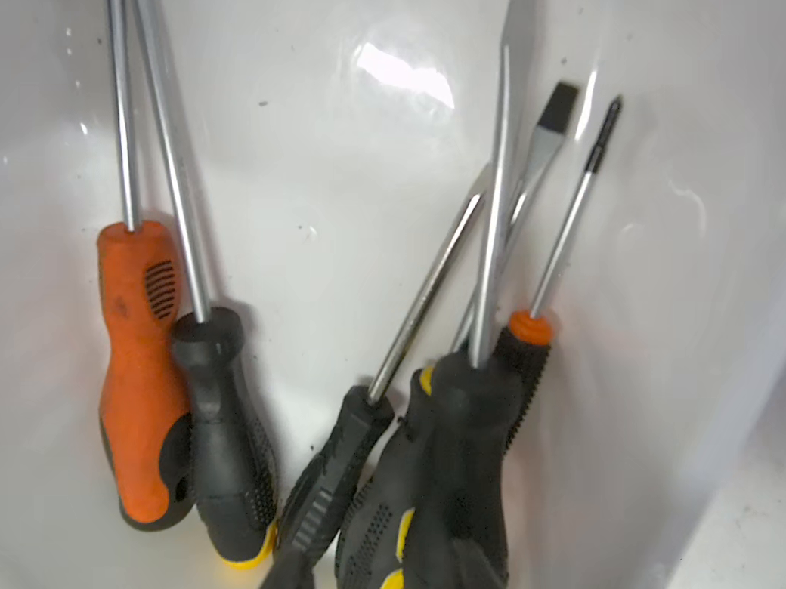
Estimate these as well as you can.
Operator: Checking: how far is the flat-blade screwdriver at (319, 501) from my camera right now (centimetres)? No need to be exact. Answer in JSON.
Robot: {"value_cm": 15}
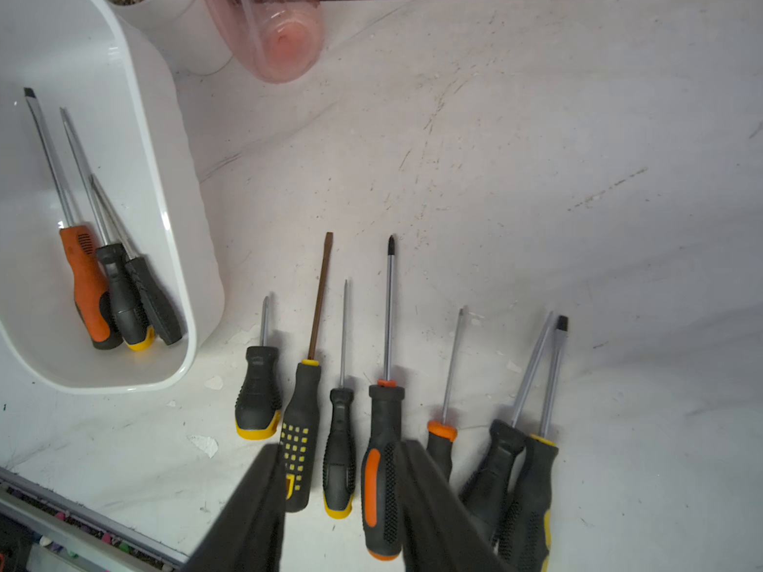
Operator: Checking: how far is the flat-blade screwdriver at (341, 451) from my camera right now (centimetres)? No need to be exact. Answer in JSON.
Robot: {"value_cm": 22}
